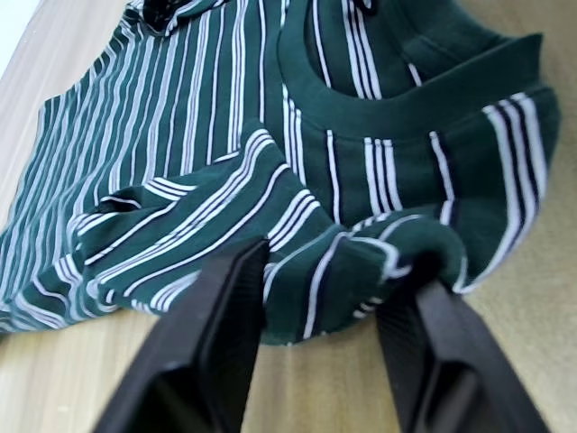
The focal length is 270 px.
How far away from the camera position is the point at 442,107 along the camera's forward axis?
106 mm

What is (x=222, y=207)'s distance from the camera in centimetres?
14.2

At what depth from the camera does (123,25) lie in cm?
28.8

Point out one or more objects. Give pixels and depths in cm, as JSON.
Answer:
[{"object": "T-shirt", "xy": [207, 117], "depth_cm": 18.2}]

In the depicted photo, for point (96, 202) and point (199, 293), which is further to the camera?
point (96, 202)

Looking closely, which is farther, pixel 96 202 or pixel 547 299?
pixel 96 202

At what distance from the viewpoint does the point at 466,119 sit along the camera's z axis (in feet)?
0.33

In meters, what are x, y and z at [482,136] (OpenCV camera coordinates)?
(0.067, -0.033, 0.098)

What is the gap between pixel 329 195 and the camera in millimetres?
117

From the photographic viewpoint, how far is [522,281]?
0.289ft

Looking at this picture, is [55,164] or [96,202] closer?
[96,202]

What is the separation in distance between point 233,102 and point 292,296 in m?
0.14

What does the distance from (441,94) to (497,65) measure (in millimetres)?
22

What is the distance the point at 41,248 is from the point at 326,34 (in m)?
0.27

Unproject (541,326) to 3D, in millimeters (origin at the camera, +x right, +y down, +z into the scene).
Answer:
(76, 29, 83)

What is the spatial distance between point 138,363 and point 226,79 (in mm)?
185

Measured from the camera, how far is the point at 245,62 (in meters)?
0.18

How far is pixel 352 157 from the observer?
117 millimetres
